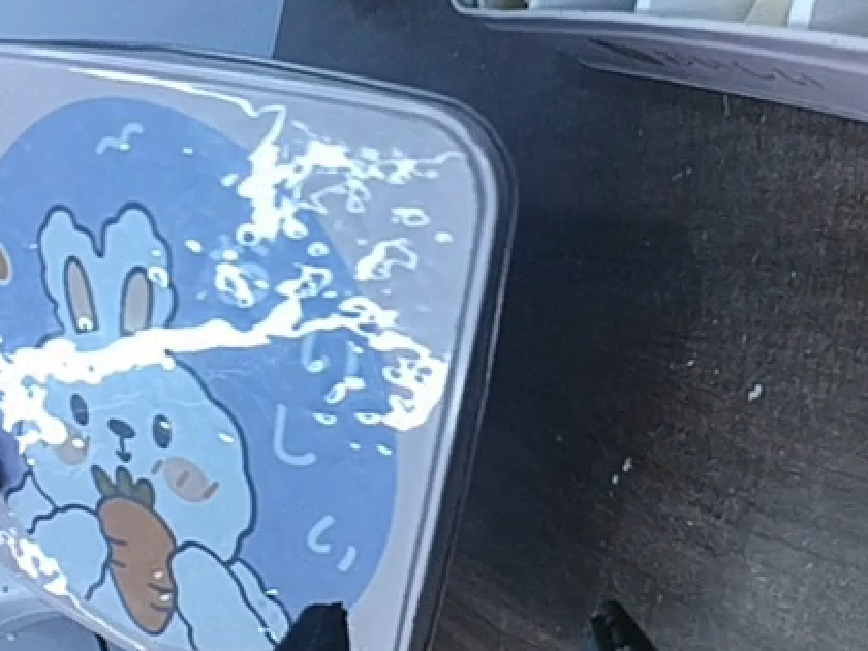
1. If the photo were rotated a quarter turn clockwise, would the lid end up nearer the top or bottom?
Top
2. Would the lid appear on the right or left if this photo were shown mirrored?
Right
